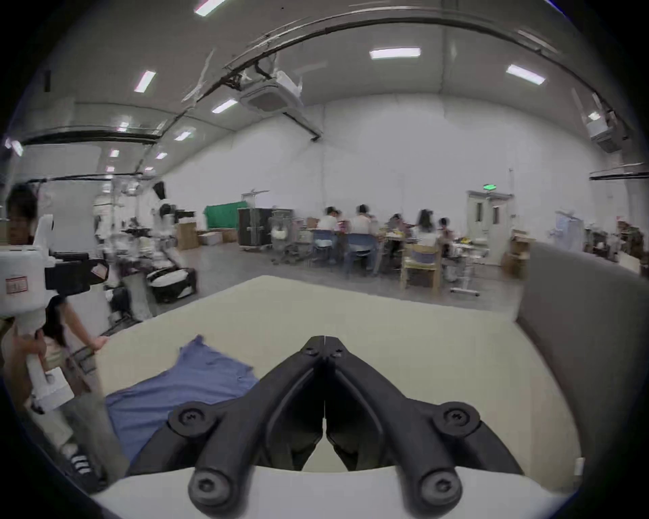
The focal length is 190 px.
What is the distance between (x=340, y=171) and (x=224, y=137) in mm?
6762

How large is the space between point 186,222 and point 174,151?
5.953 metres

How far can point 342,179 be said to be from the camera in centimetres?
599.3

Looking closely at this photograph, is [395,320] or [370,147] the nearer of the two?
[395,320]

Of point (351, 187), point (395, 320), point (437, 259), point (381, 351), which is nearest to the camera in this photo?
point (381, 351)

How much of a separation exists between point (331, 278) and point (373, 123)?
5.324 meters

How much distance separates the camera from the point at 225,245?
6770 mm

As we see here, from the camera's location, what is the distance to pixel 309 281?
3.127 metres

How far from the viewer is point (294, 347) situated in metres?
0.739

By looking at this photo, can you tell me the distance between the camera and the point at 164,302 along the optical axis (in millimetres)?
1934

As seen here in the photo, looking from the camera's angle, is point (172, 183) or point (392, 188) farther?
point (172, 183)

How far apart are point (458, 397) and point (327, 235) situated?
3.310 metres

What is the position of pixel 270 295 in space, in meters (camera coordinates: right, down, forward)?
(-0.369, 0.242, 1.279)

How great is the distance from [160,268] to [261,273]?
183.3 cm

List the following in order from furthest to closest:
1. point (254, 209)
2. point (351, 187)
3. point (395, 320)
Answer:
point (351, 187) → point (254, 209) → point (395, 320)

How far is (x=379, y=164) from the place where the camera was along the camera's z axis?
538.9 centimetres

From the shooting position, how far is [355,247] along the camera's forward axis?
10.262ft

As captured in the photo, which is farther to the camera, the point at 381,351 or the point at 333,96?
the point at 333,96

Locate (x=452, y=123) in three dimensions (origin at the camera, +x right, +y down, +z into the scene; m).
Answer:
(3.981, -4.251, 4.090)

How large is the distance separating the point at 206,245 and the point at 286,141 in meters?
5.191

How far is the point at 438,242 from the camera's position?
253.1 cm

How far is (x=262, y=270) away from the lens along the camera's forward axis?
12.060 feet

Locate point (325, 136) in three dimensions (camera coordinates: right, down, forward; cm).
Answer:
(2.8, -434.2, 590.0)
